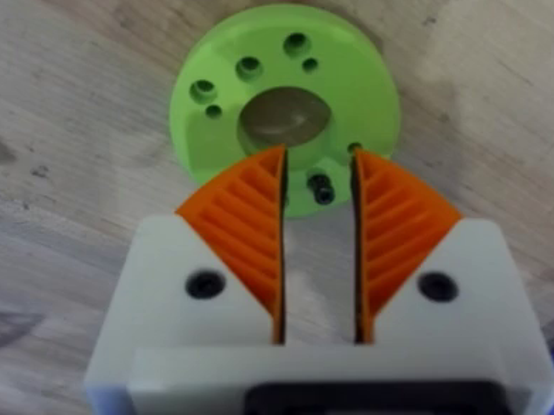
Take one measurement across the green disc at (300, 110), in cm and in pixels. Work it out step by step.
Real size: about 9.1 cm
Endpoints: (181, 68), (395, 145)
Size in pixels = sqrt((395 - 181)^2 + (145 - 68)^2) = 227 px
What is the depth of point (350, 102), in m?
0.191
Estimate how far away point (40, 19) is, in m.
0.188
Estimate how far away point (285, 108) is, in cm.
21.5
